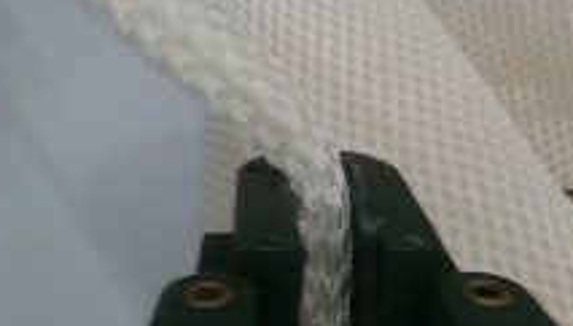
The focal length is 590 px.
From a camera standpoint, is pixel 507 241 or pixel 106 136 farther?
pixel 106 136

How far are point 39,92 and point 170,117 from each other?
0.202 ft

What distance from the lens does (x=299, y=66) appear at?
0.121m

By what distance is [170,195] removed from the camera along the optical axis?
0.223 metres

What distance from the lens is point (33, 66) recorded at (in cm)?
26.1

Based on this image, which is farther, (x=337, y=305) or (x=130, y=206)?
(x=130, y=206)

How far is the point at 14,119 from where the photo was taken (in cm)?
24.6

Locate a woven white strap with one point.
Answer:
(173, 12)

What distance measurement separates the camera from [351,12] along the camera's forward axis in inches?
5.11

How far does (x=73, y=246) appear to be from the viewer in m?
0.214

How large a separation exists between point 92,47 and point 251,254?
217 millimetres

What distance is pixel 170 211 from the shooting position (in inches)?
8.63

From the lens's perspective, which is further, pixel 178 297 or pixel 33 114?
pixel 33 114

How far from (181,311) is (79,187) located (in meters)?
0.175

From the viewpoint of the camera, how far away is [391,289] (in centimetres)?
7.6

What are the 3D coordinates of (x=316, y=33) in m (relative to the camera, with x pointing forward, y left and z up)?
(0.126, -0.006, 0.027)

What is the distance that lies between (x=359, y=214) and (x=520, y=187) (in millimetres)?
43

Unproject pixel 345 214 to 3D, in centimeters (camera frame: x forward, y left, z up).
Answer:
(9.1, -0.9, -0.8)
